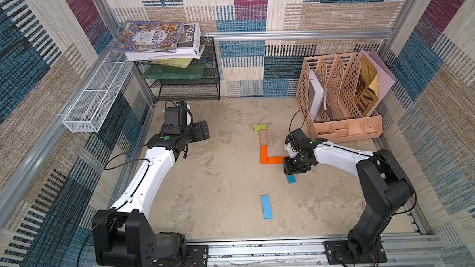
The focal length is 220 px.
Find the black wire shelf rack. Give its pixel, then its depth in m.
(164, 90), 1.210 m
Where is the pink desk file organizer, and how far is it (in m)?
(330, 107), 1.150 m
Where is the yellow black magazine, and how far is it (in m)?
(367, 93), 0.995 m
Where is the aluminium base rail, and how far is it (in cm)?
(410, 255), 75.7 cm
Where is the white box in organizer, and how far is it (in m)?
(316, 91), 0.960 m
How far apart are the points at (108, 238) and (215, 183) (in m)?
0.533
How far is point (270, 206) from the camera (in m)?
0.852
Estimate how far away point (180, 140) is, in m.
0.605
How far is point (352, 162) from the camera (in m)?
0.542
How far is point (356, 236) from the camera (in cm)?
65.3
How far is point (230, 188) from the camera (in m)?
0.905
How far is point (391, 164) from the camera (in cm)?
51.1
